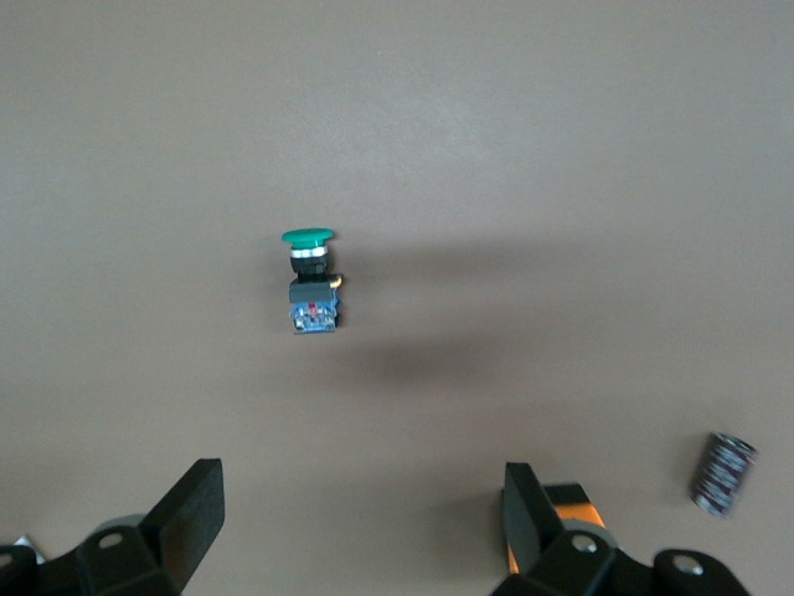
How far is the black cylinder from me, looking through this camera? It's about 39.0 cm away.
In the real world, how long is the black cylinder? It measures roughly 6.6 cm.
